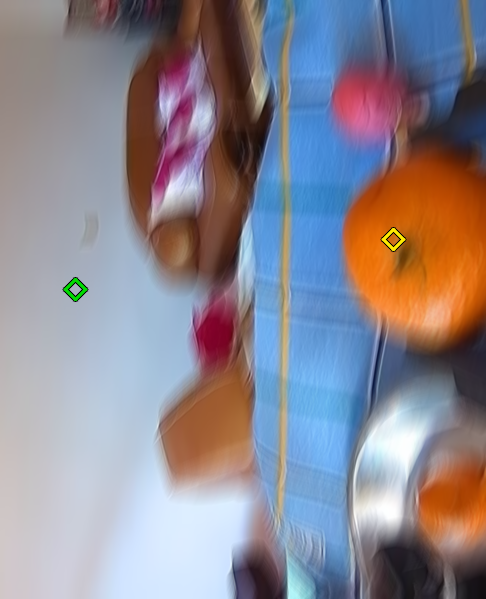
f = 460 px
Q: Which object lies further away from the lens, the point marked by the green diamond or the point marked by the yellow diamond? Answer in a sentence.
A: As for the point marked by the green diamond and the point marked by the yellow diamond, the farther away is the point marked by the green diamond.
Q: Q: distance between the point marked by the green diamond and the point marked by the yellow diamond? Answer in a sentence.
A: The point marked by the green diamond and the point marked by the yellow diamond are 275.0cm apart.
